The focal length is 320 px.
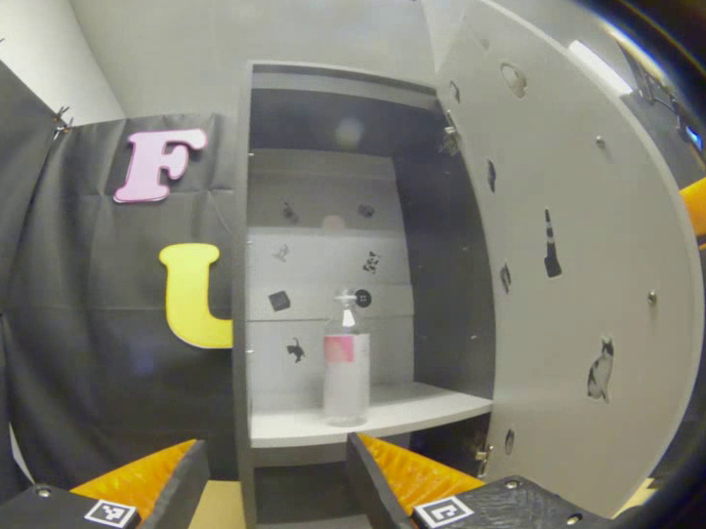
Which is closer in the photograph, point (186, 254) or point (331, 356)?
point (331, 356)

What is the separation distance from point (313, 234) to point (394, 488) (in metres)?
0.665

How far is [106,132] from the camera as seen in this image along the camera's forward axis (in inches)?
32.53

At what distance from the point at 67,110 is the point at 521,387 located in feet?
6.011

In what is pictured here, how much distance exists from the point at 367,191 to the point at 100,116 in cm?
229.6

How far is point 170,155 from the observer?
34.97 inches

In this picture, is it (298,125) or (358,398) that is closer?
(358,398)

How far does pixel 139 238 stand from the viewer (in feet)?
2.512

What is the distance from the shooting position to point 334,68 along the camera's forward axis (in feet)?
1.614

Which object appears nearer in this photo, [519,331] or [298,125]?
[519,331]

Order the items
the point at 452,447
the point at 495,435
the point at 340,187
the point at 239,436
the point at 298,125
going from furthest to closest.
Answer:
the point at 340,187 > the point at 298,125 > the point at 452,447 > the point at 495,435 > the point at 239,436

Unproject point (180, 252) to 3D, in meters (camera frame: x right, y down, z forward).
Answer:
(-0.490, -0.047, 0.795)

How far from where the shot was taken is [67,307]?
0.607m

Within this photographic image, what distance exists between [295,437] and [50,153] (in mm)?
1344

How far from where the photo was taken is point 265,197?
713mm

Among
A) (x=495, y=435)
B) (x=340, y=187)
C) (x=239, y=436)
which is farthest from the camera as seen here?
(x=340, y=187)

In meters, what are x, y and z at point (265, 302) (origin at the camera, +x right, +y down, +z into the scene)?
(-0.187, 0.091, 0.644)

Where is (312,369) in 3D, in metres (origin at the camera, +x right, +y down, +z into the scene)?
(-0.079, 0.256, 0.633)

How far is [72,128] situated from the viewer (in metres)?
0.764

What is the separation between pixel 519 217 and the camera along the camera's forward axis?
401 mm

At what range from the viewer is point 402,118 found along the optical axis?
59.5 centimetres

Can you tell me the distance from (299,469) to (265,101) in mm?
870

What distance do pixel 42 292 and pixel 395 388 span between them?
1.026m
